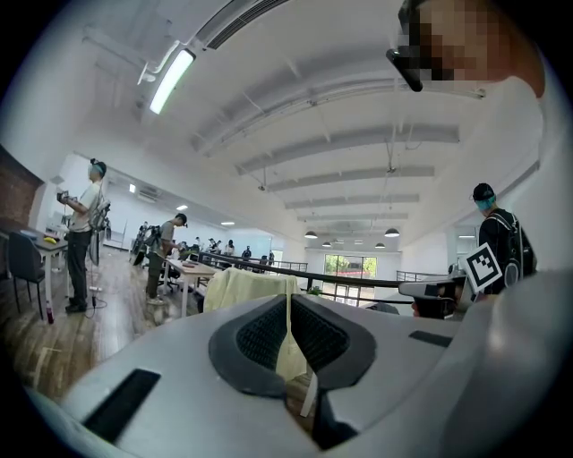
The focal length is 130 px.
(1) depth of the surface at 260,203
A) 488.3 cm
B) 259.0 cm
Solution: A
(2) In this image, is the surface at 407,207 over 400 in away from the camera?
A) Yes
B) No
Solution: B
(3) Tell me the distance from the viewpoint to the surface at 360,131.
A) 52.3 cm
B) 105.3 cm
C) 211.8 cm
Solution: C
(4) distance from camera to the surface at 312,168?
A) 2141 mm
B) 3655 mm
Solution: B
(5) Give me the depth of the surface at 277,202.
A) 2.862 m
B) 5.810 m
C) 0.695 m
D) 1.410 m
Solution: B
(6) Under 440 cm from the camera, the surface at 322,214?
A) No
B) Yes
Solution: A
